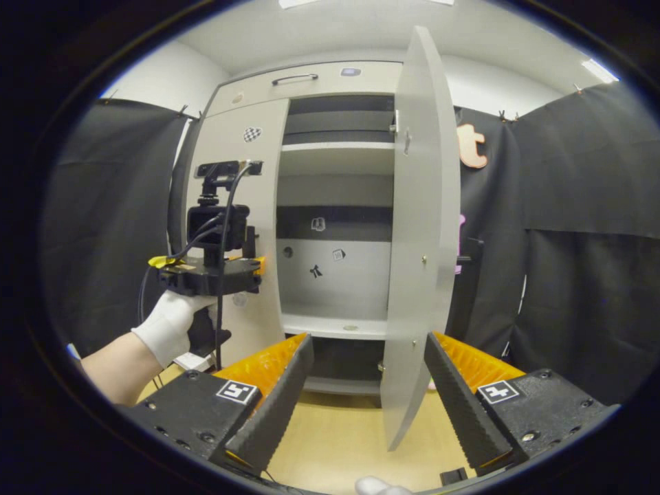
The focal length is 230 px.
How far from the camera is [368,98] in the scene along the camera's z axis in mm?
389

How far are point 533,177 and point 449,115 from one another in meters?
1.085

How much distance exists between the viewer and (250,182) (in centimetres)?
42.2

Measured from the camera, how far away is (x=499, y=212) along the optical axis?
2.632 feet

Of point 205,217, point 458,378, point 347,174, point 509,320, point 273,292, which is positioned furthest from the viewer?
point 509,320

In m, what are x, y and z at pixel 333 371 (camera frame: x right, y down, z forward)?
(-0.007, 0.445, 0.601)

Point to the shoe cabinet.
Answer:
(310, 83)

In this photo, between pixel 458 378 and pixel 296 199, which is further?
pixel 296 199

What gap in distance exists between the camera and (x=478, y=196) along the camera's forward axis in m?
0.813

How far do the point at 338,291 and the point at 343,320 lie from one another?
0.622 feet

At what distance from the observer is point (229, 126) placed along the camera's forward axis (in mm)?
421

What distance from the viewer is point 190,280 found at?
215 mm

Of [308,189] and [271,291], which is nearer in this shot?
[271,291]

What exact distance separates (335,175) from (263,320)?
491mm

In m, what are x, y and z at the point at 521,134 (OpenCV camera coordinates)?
(0.976, -0.719, 0.685)

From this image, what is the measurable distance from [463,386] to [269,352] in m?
0.110

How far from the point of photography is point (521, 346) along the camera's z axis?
0.697 meters

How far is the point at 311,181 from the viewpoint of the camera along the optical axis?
2.163 ft
